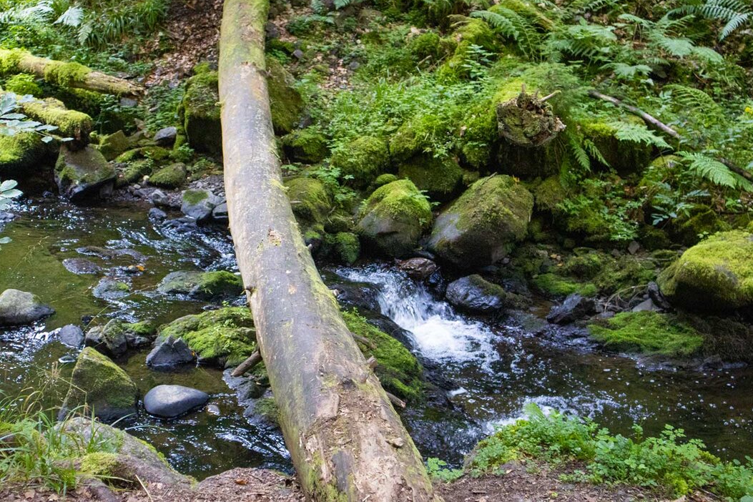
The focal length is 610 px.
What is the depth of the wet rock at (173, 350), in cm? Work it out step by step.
Opposite edges: (145, 359), (195, 355)
Actual size ≈ 37.4 cm
Size in pixels = √((195 − 145)² + (359 − 355)²) = 50 px
Depth = focal length × actual size / size in pixels = 610 × 37.4 / 50 = 456.3 cm
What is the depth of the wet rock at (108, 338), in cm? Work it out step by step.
Opposite edges: (84, 340), (127, 340)
Actual size ≈ 32.7 cm
Size in pixels = 127 − 84 = 43 px
Depth = focal length × actual size / size in pixels = 610 × 32.7 / 43 = 463.9 cm
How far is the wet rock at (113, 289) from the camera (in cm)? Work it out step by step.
Opposite edges: (95, 285), (129, 295)
Actual size ≈ 31.7 cm
Size in pixels = √((129 − 95)² + (295 − 285)²) = 35 px
Depth = focal length × actual size / size in pixels = 610 × 31.7 / 35 = 552.5 cm
